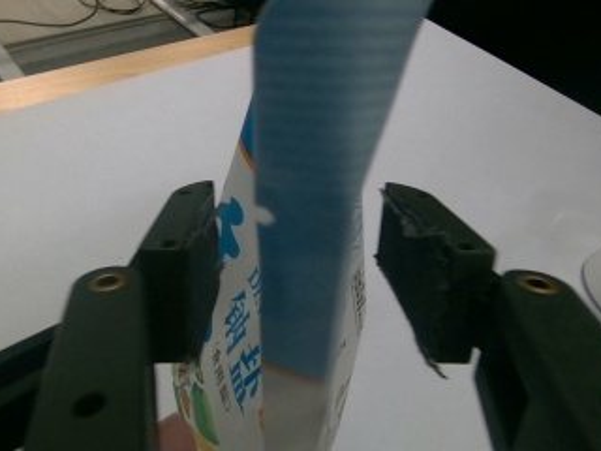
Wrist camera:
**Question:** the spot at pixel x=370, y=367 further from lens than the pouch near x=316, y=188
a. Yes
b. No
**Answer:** a

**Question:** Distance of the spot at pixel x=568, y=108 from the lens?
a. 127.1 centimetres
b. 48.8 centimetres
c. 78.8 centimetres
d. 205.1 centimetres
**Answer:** b

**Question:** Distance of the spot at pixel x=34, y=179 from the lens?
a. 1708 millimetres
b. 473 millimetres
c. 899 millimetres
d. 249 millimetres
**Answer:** d

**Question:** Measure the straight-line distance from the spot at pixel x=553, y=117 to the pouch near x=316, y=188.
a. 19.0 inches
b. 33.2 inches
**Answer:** a

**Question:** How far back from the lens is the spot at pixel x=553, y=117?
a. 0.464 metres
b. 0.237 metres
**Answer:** a

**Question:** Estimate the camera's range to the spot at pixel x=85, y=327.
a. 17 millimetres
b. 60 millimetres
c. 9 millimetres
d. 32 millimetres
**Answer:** b

